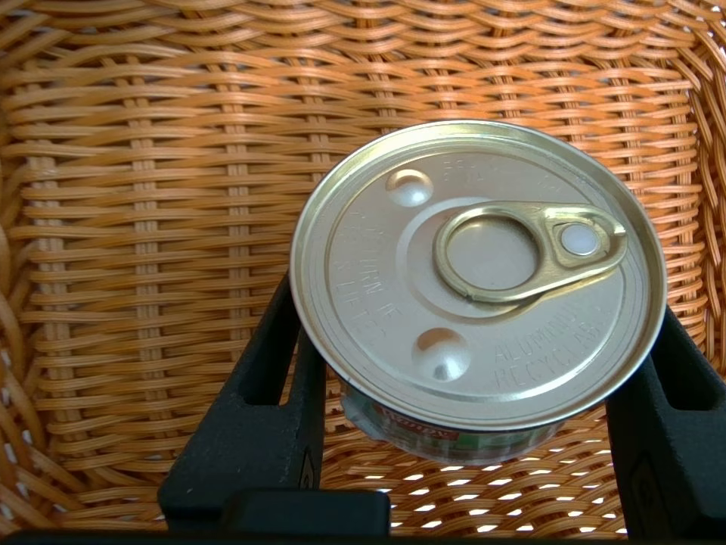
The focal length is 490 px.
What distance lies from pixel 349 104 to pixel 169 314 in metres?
0.081

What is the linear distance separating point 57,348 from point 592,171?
140 mm

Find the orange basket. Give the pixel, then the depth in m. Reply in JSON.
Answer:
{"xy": [85, 226], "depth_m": 0.140}

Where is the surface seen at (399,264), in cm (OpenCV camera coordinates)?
(0.7, -0.2, 9.3)

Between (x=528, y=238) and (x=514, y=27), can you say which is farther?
(x=514, y=27)

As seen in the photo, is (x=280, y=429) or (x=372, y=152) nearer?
(x=280, y=429)

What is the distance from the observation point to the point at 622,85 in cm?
16.5

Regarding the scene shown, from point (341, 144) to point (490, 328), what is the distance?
8.7cm

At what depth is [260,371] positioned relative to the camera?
96mm

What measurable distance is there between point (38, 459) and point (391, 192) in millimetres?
115

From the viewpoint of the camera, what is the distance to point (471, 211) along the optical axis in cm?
9.5

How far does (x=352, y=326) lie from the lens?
0.088 meters

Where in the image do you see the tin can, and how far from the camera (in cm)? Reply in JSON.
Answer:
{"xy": [478, 276], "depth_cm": 9.0}

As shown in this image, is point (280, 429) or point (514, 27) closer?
point (280, 429)

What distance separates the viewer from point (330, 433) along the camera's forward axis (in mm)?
151

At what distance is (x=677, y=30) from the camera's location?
0.159m

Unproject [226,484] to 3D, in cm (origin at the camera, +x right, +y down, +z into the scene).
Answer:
(-1.9, 3.0, 7.2)

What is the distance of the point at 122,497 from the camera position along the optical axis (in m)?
0.139

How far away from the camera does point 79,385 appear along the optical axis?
0.139 m
